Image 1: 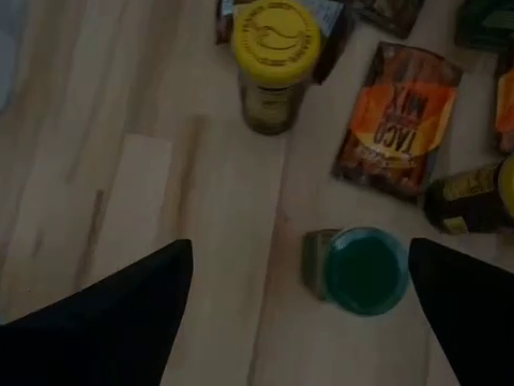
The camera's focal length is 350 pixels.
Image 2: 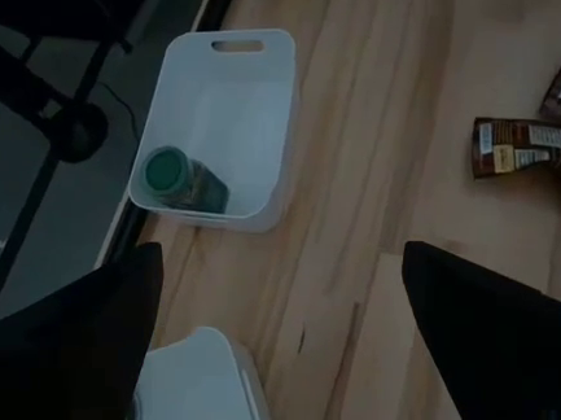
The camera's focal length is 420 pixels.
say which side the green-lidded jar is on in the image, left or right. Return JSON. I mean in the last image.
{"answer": "left"}
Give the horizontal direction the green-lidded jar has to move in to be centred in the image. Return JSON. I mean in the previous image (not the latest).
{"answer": "left"}
